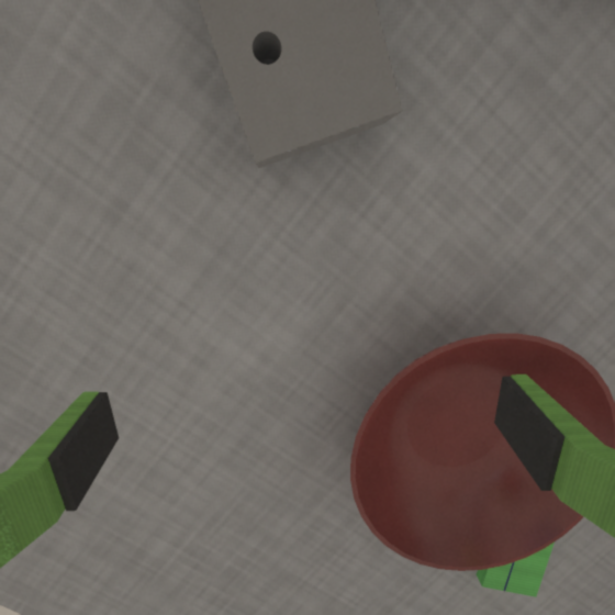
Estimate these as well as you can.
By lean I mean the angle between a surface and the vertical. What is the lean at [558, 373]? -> 35 deg
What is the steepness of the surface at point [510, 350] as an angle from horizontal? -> 51 deg
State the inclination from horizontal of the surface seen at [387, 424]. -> 38 deg
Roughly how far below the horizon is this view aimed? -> 74 deg
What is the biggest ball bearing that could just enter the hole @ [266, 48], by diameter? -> 0.5 inches
